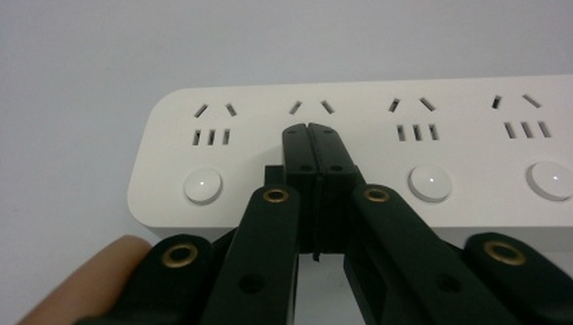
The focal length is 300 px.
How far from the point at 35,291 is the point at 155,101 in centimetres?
11.1

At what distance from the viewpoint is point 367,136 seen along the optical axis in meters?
0.119

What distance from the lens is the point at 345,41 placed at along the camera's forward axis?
19.2 cm

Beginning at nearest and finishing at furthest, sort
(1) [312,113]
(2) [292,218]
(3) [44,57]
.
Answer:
(2) [292,218], (1) [312,113], (3) [44,57]

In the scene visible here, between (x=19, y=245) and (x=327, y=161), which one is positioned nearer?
(x=327, y=161)

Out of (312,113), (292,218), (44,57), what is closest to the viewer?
(292,218)

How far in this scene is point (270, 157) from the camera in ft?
0.385

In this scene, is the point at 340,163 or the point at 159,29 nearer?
the point at 340,163

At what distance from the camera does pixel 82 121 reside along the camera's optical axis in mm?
175

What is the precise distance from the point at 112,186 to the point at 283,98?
100mm

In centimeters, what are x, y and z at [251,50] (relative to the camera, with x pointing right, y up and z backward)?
(-2.3, 7.3, -19.4)

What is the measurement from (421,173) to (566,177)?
51mm

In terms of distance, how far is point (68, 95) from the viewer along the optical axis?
0.187m

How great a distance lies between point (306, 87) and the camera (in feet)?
0.438

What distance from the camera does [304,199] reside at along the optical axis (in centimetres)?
8.3

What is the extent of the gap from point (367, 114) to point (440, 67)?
85 mm

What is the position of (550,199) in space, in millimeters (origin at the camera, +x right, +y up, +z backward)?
(92, -13, -102)

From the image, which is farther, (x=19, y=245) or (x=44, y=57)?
(x=44, y=57)

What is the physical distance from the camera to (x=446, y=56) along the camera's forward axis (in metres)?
0.179

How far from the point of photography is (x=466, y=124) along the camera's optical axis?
119 mm

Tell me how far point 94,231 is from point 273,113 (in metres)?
0.103

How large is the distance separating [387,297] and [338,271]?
65 millimetres

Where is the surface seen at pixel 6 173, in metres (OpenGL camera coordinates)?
(-0.153, -0.006, -0.160)
